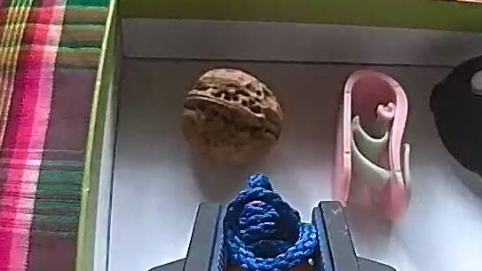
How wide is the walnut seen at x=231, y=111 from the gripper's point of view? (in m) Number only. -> 0.029
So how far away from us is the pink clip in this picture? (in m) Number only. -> 0.170
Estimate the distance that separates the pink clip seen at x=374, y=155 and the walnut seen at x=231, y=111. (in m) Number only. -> 0.048
